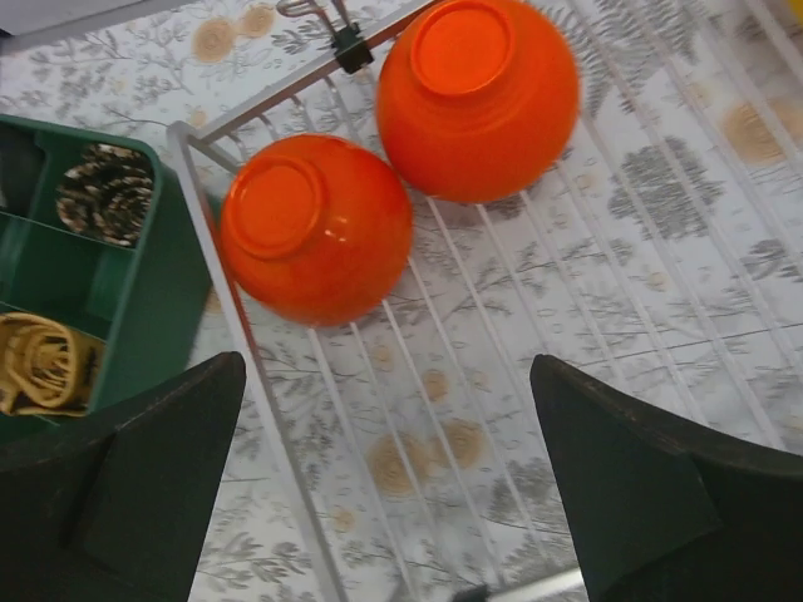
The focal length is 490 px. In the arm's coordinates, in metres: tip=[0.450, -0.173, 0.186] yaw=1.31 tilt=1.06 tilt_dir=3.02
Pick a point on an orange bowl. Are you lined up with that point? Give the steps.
Orange bowl: pixel (316, 222)
Going straight down, the gripper lands at: (456, 376)
Gap right in the picture ≈ -0.051 m
Gap up in the picture ≈ 0.069 m
Picture right, in the arm's axes = (cos(yaw), sin(yaw)) = (cos(1.31), sin(1.31)) = (0.258, 0.966)
Picture up, in the arm's axes = (-sin(yaw), cos(yaw)) = (-0.966, 0.258)
Move = gap right × picture right + gap up × picture up = -0.051 × (0.258, 0.966) + 0.069 × (-0.966, 0.258) = (-0.080, -0.031) m
Target = tip + move = (0.450, -0.173) + (-0.080, -0.031) = (0.370, -0.204) m
Length of the move = √((-0.080)² + (-0.031)²) = 0.086 m
Lined up (within 0.02 m)? 0.086 ≥ 0.02, so no
